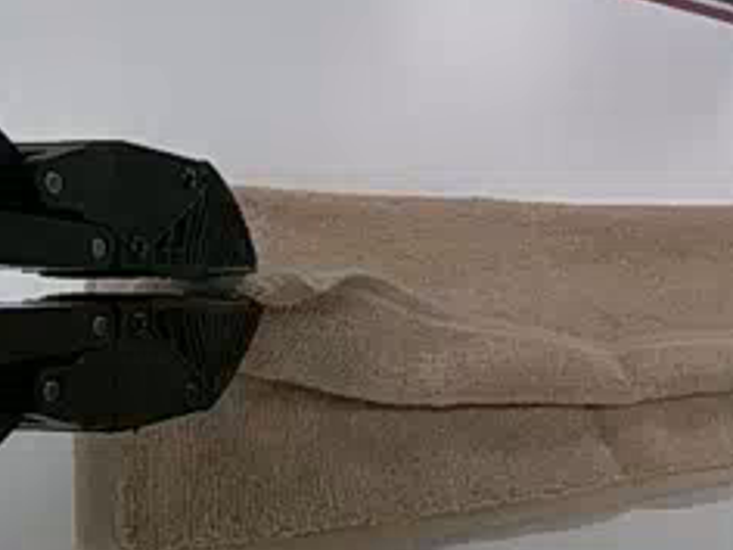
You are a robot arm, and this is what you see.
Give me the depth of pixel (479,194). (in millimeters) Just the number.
388

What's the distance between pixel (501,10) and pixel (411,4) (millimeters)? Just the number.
84

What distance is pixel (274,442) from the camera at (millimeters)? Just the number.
252

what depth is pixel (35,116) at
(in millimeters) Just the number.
346

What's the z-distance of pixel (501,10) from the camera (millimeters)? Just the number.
552

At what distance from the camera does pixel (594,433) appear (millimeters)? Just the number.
283

